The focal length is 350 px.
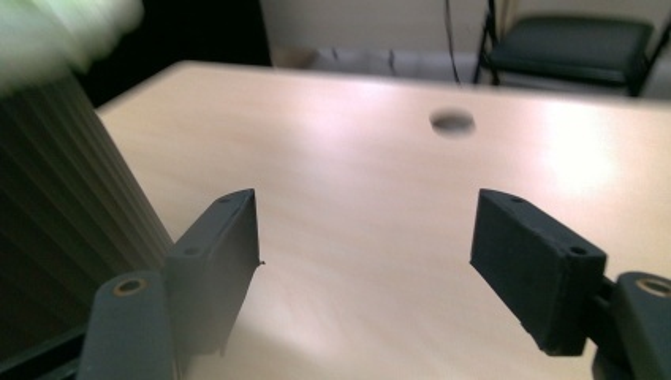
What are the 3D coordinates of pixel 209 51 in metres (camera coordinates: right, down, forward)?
(-0.595, -0.656, 1.630)

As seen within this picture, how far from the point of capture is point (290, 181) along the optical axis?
0.364 m

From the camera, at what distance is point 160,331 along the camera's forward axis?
0.166 ft

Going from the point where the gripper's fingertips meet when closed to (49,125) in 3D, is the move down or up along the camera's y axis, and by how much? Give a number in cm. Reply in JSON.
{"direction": "up", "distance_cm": 3.4}

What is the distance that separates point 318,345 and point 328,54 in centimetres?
228.2

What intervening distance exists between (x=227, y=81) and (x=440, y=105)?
0.359 metres

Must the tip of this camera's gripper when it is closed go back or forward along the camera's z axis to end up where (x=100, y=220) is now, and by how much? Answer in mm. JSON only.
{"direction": "forward", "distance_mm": 68}

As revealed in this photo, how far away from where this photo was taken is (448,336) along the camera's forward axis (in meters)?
0.225

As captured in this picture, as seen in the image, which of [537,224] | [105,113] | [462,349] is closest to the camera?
[537,224]

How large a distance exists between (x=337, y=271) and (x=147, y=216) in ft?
0.469

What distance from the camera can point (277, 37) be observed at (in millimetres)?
1829

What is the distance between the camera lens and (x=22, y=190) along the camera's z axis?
0.466ft

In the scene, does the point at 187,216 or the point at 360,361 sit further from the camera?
the point at 187,216

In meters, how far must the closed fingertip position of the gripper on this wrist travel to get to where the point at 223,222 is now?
0.047

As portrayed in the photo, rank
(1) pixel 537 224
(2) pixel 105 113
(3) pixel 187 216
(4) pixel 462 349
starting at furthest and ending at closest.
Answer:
(2) pixel 105 113 → (3) pixel 187 216 → (4) pixel 462 349 → (1) pixel 537 224

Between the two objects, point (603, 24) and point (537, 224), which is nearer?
point (537, 224)

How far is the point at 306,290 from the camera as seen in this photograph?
0.871 ft

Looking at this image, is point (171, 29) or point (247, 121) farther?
point (171, 29)

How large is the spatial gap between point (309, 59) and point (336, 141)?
6.600 ft

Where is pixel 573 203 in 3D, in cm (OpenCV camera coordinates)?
(20.2, 1.2, 28.9)

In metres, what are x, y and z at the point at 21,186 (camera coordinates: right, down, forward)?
(-0.129, -0.001, 0.141)

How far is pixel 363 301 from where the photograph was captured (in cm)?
25.2

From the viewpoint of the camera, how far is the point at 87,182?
17.1 centimetres

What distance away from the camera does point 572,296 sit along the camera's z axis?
0.220 feet

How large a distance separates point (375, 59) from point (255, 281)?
2.071 m

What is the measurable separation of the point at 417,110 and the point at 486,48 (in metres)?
0.856

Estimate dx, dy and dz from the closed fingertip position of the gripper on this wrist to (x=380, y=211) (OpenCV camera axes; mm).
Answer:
(33, 14, 202)
